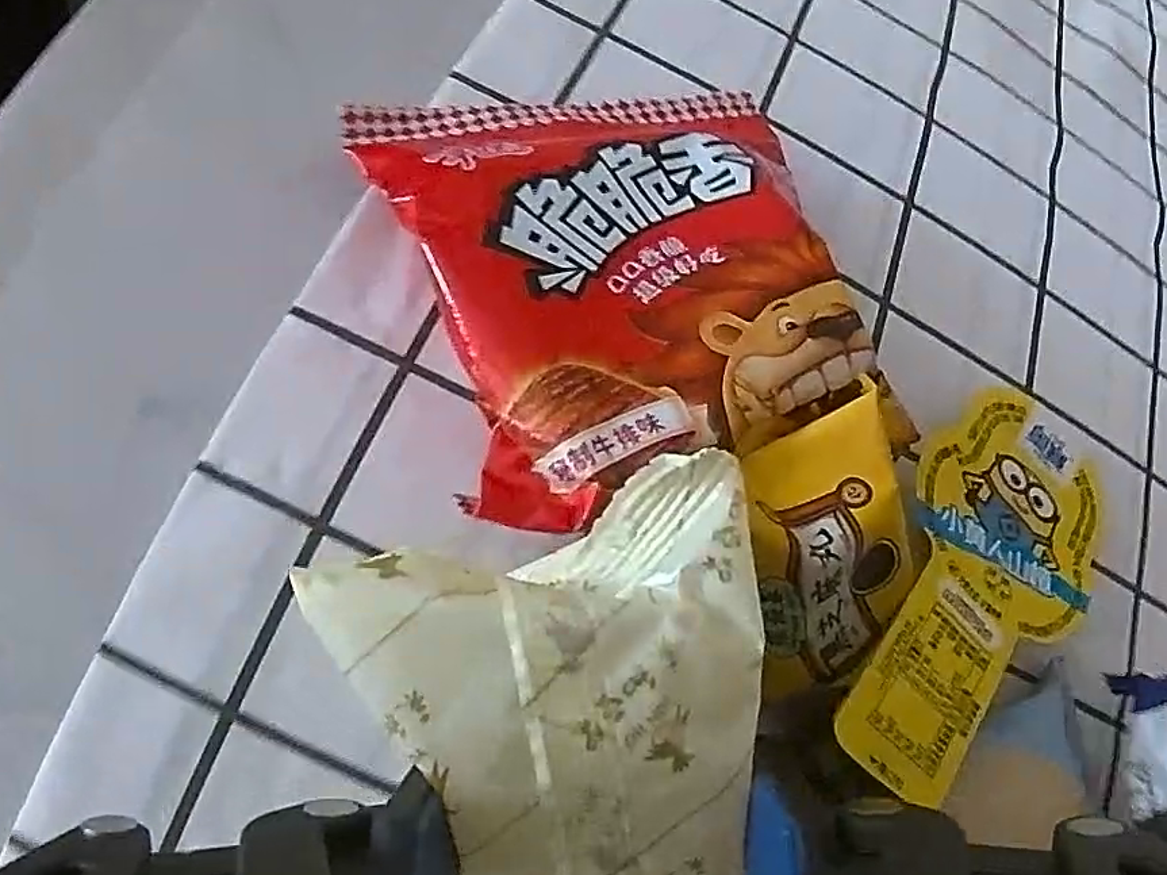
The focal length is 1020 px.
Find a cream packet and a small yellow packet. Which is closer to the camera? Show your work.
Cream packet: pixel (579, 701), depth: about 13.0 cm
Small yellow packet: pixel (841, 560), depth: about 17.4 cm
Depths: 13.0 < 17.4
Closer to the camera: cream packet
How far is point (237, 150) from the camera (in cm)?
20.3
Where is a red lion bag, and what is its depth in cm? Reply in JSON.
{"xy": [638, 291], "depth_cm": 18.6}
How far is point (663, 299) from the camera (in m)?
0.19
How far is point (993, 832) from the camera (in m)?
0.19
